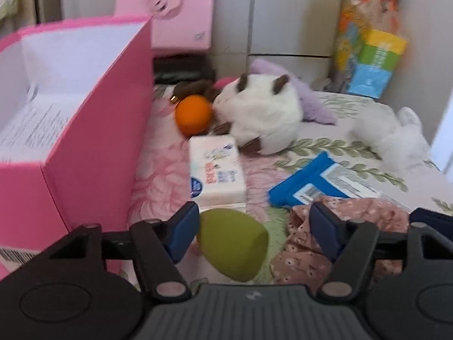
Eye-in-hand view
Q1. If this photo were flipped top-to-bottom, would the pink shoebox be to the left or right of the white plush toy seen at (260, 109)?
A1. left

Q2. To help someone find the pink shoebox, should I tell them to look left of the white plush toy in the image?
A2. yes

